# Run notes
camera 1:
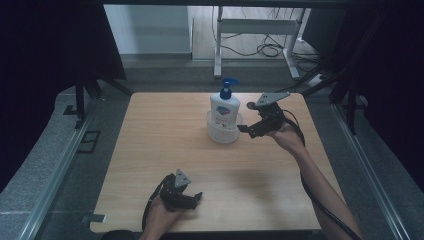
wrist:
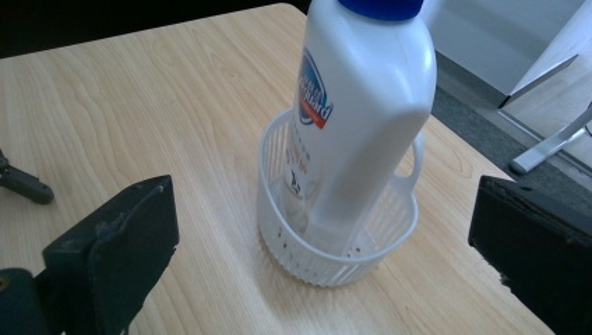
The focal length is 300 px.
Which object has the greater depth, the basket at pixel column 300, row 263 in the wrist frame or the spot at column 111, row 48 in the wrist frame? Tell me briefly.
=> The spot at column 111, row 48 in the wrist frame is further.
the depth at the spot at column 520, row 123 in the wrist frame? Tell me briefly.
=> About 139.1cm from the camera.
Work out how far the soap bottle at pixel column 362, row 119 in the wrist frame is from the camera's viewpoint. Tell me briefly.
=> Roughly 12.7cm from the viewpoint.
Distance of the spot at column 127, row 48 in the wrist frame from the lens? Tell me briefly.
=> The camera is 44.0cm from the spot at column 127, row 48 in the wrist frame.
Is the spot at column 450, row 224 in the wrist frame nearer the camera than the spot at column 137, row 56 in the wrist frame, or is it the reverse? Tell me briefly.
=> The spot at column 450, row 224 in the wrist frame is closer to the camera.
